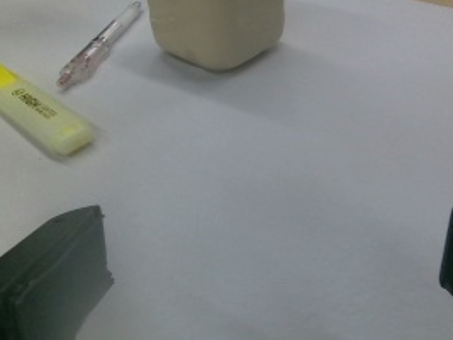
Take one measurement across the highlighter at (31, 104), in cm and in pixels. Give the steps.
True size: about 2.9 cm
Edge pixels: (16, 127), (42, 89)
Size in pixels = sqrt((42 - 16)^2 + (127 - 89)^2) = 46 px
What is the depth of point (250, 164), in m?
0.195
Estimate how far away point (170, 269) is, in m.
0.152
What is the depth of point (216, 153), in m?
0.201
